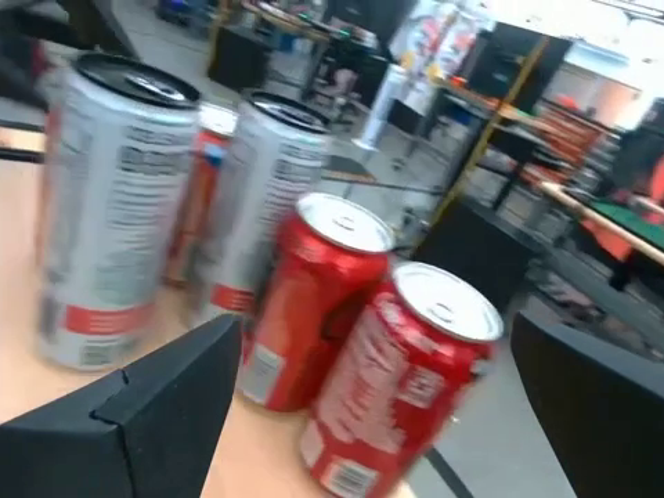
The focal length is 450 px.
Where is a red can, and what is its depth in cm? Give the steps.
Position in the image: (415, 357)
Edges: (343, 351), (446, 419)
Span in pixels = sqrt((446 - 343)^2 + (419 - 351)^2) = 123 px
Physical span: about 5.5 cm
Depth = focal length * physical span / span in pixels = 450 * 5.5 / 123 = 20.1 cm
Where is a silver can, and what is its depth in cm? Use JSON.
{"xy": [126, 111], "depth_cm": 17.8}
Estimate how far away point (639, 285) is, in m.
2.673
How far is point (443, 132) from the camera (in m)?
4.674
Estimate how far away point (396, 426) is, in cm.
19.9
